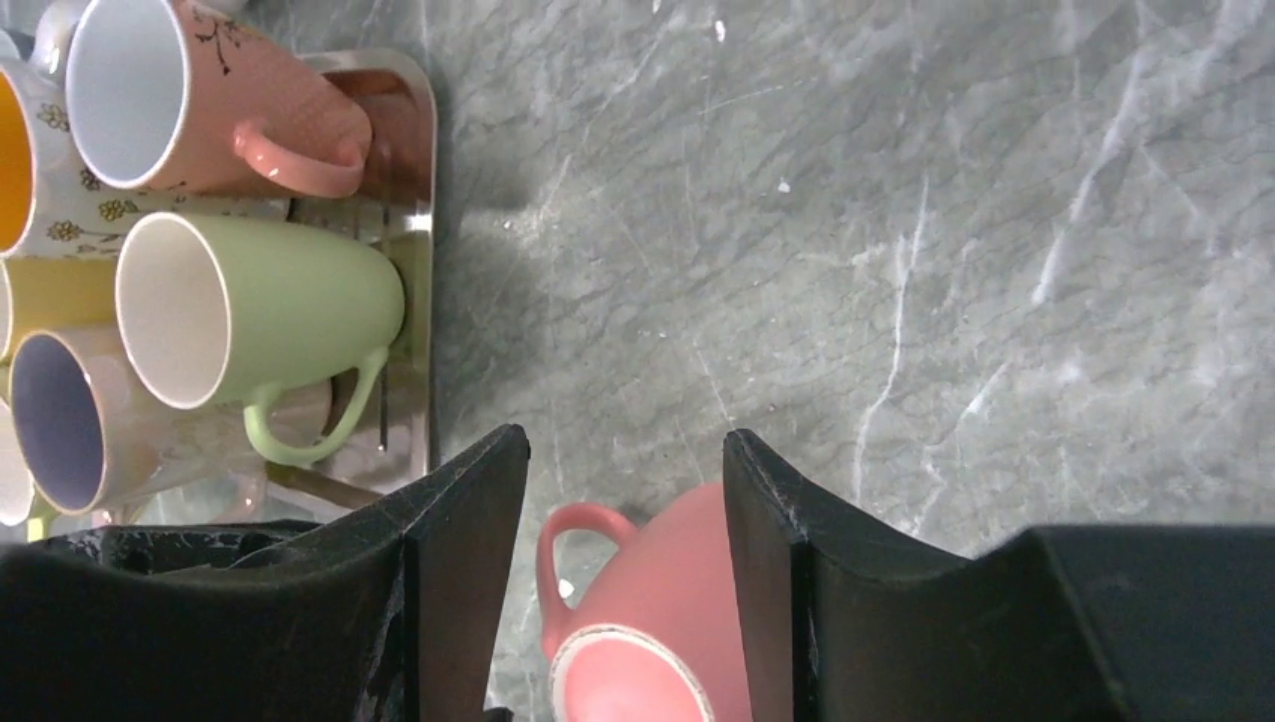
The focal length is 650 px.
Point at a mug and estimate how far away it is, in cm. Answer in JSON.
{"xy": [259, 304], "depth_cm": 26.1}
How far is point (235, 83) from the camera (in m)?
0.261
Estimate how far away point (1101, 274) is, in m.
0.213
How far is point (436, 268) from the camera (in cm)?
33.7
